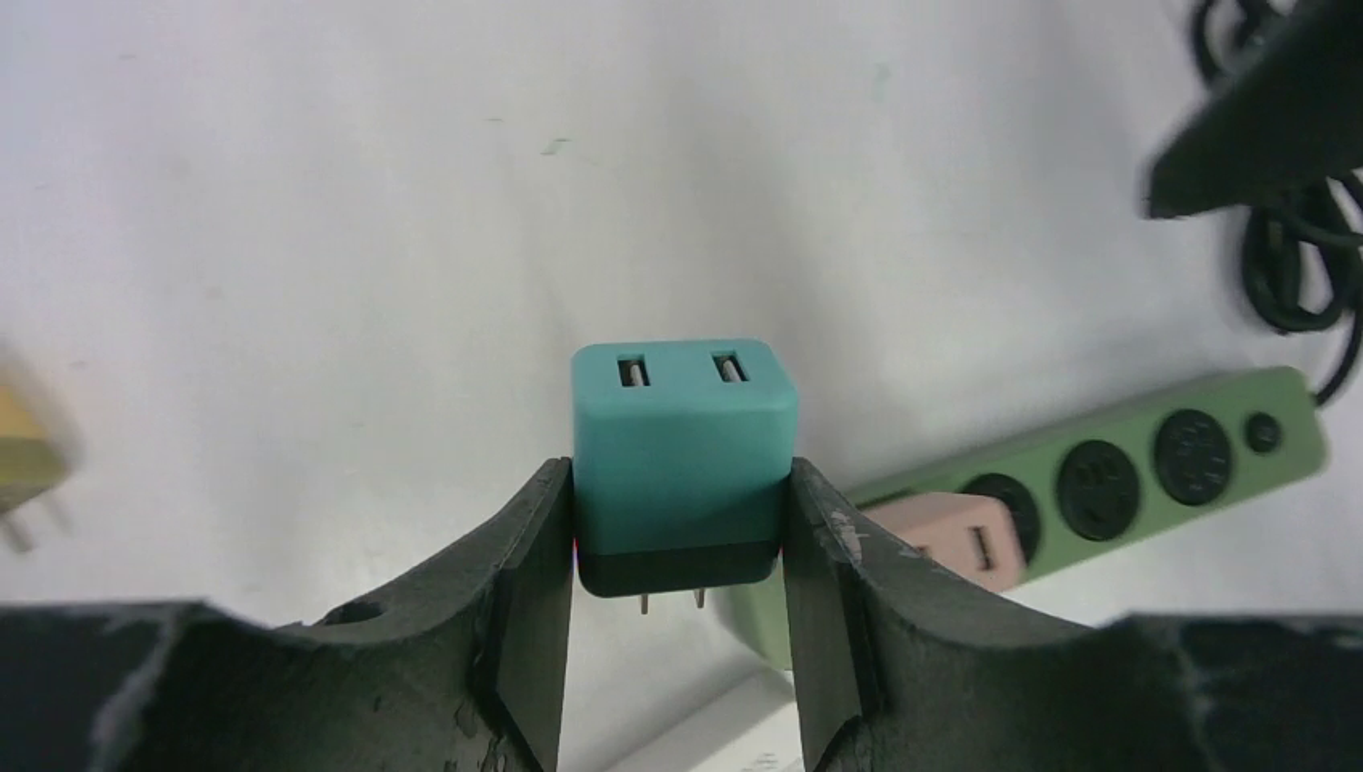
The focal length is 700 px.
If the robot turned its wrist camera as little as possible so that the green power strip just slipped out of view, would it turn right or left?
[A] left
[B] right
[A]
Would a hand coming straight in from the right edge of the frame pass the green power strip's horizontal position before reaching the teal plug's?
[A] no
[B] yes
[B]
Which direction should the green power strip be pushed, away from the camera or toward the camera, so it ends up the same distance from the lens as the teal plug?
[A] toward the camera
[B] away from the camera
[A]
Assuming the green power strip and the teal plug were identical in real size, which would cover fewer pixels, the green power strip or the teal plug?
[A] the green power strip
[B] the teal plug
[A]
